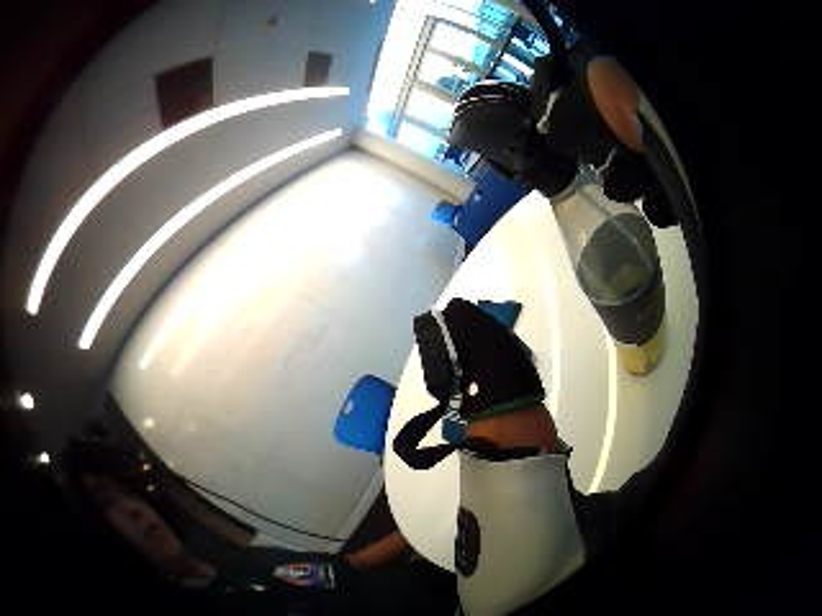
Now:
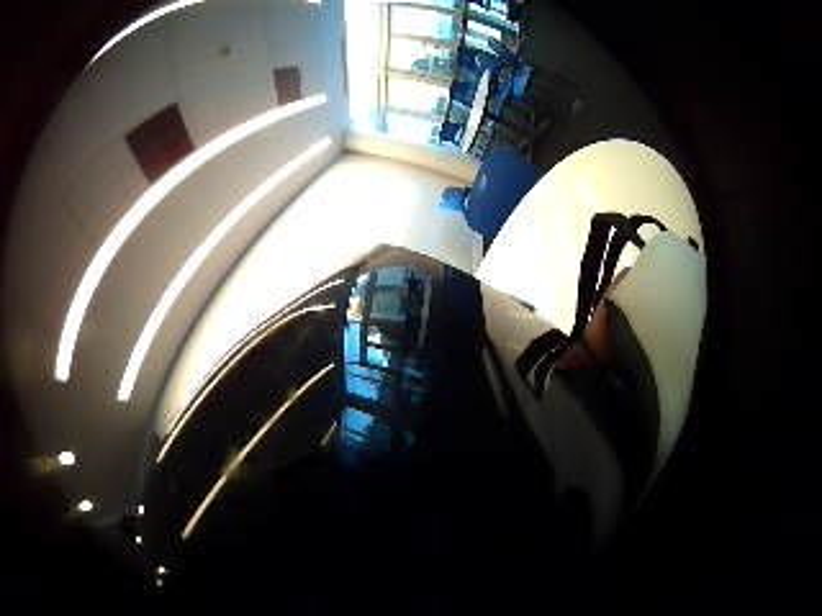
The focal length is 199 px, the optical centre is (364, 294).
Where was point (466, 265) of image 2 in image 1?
[441, 274]
